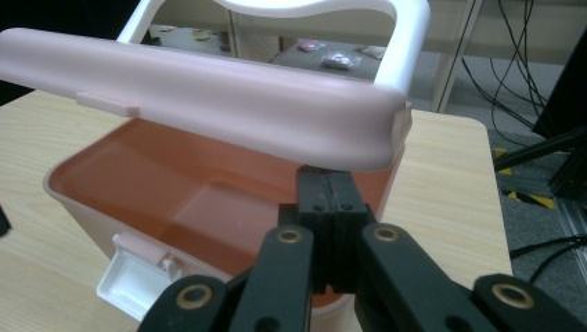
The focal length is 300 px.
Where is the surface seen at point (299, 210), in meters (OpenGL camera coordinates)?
(0.002, -0.012, -0.078)

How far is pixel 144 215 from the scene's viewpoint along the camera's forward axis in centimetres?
28.7

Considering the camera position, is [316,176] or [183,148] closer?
[316,176]

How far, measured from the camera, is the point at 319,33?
5.048ft

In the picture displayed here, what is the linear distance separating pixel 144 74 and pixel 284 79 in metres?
0.058

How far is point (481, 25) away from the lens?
1.275 meters

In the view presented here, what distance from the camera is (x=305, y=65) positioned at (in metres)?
2.047

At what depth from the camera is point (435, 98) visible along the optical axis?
1575mm

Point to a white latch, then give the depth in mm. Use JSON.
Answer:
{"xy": [134, 273], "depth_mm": 163}

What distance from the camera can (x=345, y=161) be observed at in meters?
0.091

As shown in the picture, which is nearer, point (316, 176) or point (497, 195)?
point (316, 176)

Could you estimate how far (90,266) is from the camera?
0.292 metres

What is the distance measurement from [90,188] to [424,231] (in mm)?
304

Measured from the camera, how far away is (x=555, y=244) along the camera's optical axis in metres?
0.963

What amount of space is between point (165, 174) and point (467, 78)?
1983 millimetres

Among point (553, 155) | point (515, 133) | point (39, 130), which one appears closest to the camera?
point (39, 130)

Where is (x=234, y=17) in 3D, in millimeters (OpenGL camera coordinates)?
(-315, 802, -1612)

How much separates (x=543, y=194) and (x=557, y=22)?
0.657 metres
